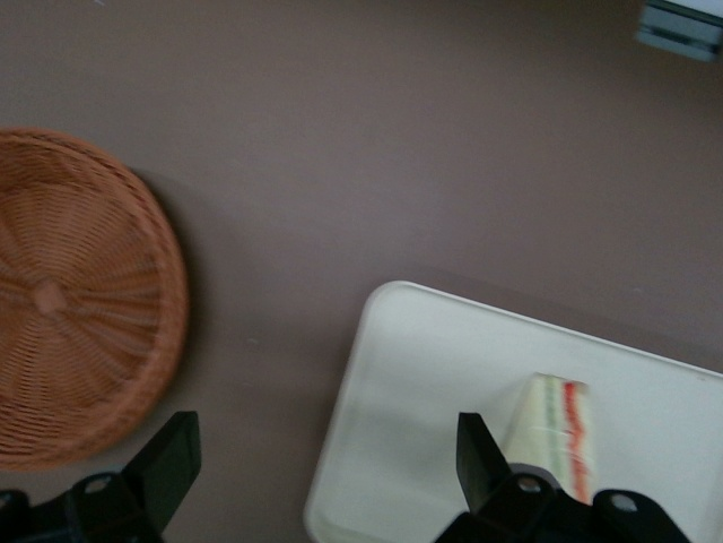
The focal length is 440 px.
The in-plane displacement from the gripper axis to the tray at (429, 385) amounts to 7 cm to the right and 9 cm down.
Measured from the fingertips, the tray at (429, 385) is 26 cm away.
